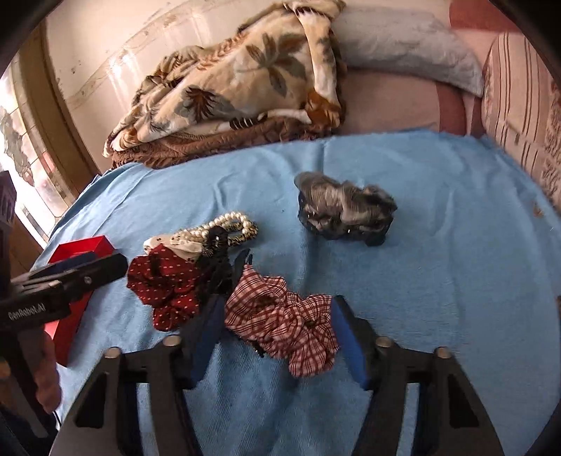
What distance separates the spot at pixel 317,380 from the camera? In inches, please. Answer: 5.2in
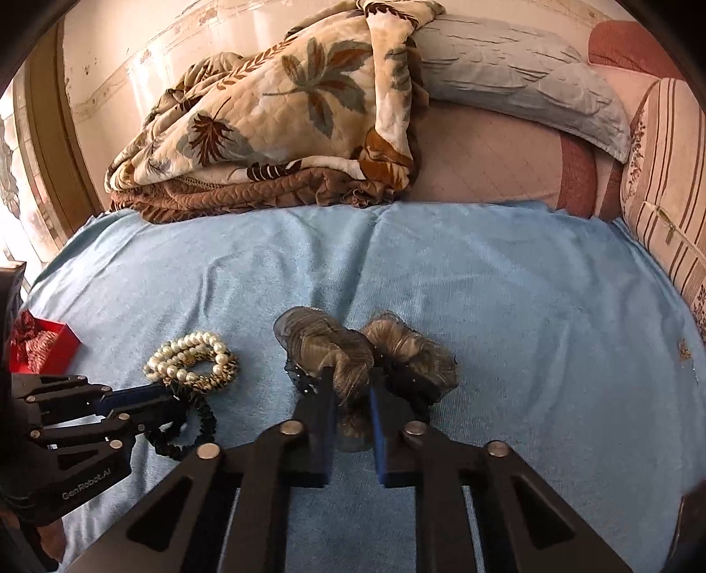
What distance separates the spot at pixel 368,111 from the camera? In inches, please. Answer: 11.6in
